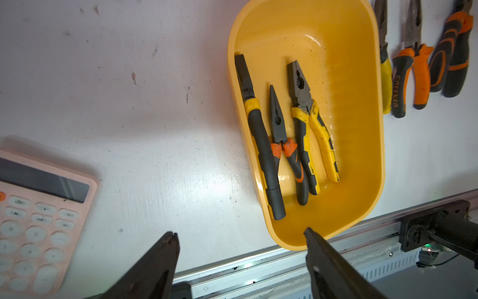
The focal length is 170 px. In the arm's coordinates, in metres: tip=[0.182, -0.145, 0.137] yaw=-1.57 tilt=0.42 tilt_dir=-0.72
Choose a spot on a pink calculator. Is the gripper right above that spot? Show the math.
Pink calculator: pixel (47, 194)
Where the gripper would land: (211, 173)
Gap right in the image ≈ -0.159 m
Gap up in the image ≈ -0.003 m
Image right, in the arm's axes = (cos(yaw), sin(yaw)) = (cos(-1.57), sin(-1.57)) = (0.001, -1.000)
Image up, in the arm's axes = (-sin(yaw), cos(yaw)) = (1.000, 0.001)
Move = gap right × image right + gap up × image up = -0.159 × (0.001, -1.000) + (-0.003) × (1.000, 0.001) = (-0.003, 0.159) m
Goal = tip + move = (0.182, -0.145) + (-0.003, 0.159) = (0.179, 0.014) m
Length of the move = √((-0.003)² + 0.159²) = 0.159 m
Lined up (within 0.02 m)? 0.159 ≥ 0.02, so no
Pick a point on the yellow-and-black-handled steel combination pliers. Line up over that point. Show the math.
Yellow-and-black-handled steel combination pliers: pixel (306, 115)
Where the gripper would land: (211, 173)
Gap right in the image ≈ 0.121 m
Gap up in the image ≈ 0.068 m
Image right, in the arm's axes = (cos(yaw), sin(yaw)) = (cos(-1.57), sin(-1.57)) = (0.001, -1.000)
Image up, in the arm's axes = (-sin(yaw), cos(yaw)) = (1.000, 0.001)
Move = gap right × image right + gap up × image up = 0.121 × (0.001, -1.000) + 0.068 × (1.000, 0.001) = (0.068, -0.121) m
Goal = tip + move = (0.182, -0.145) + (0.068, -0.121) = (0.250, -0.266) m
Length of the move = √(0.068² + (-0.121)²) = 0.139 m
Lined up already (within 0.02 m)? 0.139 ≥ 0.02, so no
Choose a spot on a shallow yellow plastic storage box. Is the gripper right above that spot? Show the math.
Shallow yellow plastic storage box: pixel (321, 32)
Where the gripper would land: (211, 173)
Gap right in the image ≈ 0.139 m
Gap up in the image ≈ 0.164 m
Image right, in the arm's axes = (cos(yaw), sin(yaw)) = (cos(-1.57), sin(-1.57)) = (0.001, -1.000)
Image up, in the arm's axes = (-sin(yaw), cos(yaw)) = (1.000, 0.001)
Move = gap right × image right + gap up × image up = 0.139 × (0.001, -1.000) + 0.164 × (1.000, 0.001) = (0.164, -0.139) m
Goal = tip + move = (0.182, -0.145) + (0.164, -0.139) = (0.346, -0.284) m
Length of the move = √(0.164² + (-0.139)²) = 0.215 m
Lined up (within 0.02 m)? 0.215 ≥ 0.02, so no
